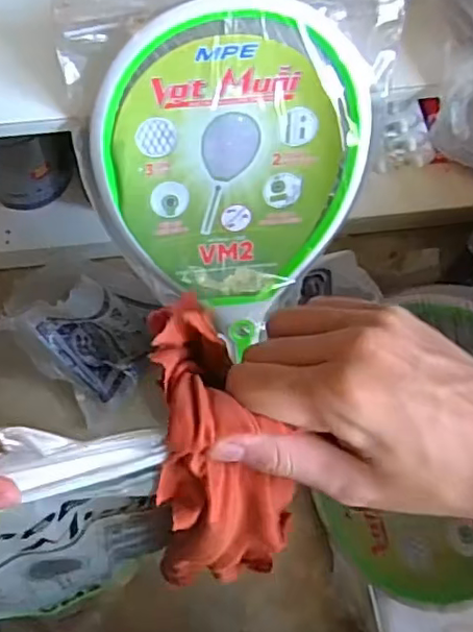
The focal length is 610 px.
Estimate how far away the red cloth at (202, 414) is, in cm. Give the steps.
Edges: (206, 309), (217, 579)
Real span ≈ 11.8 cm
Span in the image = sqrt((217 - 206)^2 + (579 - 309)^2) = 270 px
Distance from the camera = focal length * real span / span in the image = 610 * 11.8 / 270 = 26.7 cm
